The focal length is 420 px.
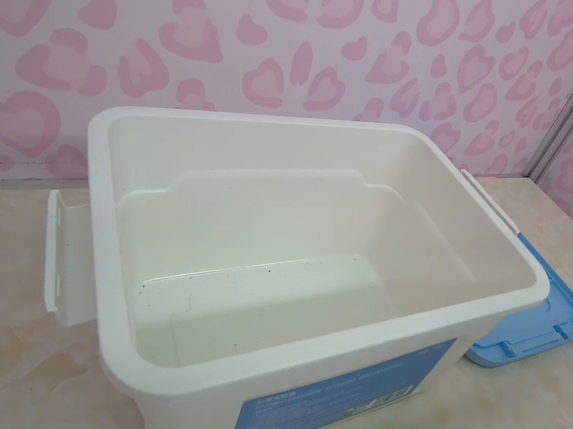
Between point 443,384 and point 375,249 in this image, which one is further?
point 375,249

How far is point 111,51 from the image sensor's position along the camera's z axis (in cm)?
49.5

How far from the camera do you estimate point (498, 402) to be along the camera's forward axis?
42.9cm

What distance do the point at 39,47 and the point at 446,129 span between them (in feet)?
1.91

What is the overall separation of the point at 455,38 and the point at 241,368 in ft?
1.91

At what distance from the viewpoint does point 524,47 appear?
662mm

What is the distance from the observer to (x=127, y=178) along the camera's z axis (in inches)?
15.00

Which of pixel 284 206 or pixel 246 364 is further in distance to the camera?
pixel 284 206

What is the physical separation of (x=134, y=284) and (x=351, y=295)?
0.749ft

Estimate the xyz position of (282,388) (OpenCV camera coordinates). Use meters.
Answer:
(-0.001, 0.102, 0.268)

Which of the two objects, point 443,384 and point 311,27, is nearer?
point 443,384

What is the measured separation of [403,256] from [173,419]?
0.31m

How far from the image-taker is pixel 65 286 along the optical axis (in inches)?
10.43

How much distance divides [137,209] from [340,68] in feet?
1.09

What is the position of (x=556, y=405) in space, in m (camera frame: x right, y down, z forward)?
(0.310, 0.207, 0.440)

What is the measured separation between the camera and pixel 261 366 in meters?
0.22

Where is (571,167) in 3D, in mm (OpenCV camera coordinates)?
(602, -93, 808)

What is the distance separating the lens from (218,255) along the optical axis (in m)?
0.47

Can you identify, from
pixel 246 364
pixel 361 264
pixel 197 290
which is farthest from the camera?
pixel 361 264

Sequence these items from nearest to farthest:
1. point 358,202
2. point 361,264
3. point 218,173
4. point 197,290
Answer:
point 218,173 < point 197,290 < point 358,202 < point 361,264

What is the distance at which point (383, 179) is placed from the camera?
48.4 cm

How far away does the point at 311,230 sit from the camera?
492 mm

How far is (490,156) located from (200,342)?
671 millimetres
